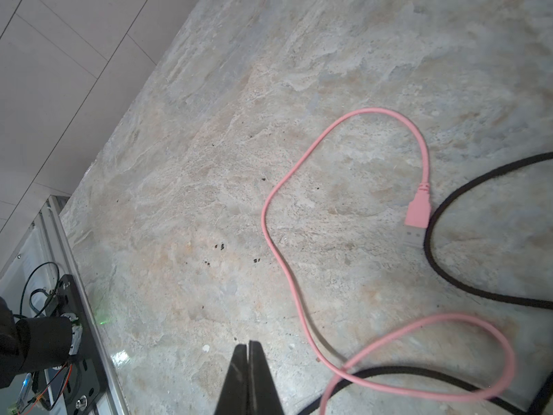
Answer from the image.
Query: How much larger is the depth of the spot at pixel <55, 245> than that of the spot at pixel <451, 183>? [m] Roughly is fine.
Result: 0.19
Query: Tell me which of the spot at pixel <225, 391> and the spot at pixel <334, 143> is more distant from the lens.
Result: spot at pixel <334, 143>
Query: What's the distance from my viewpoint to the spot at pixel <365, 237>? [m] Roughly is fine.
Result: 0.21
